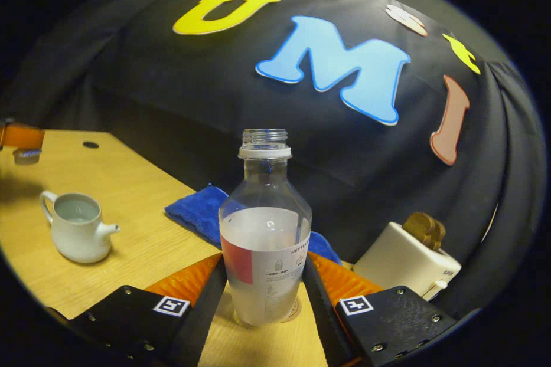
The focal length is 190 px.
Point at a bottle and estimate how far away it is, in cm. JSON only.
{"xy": [266, 212], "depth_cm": 9.5}
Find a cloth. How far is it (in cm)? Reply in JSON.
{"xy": [192, 210], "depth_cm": 32.4}
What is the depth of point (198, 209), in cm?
33.9
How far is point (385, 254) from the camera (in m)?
0.27
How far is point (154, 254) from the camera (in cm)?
20.8
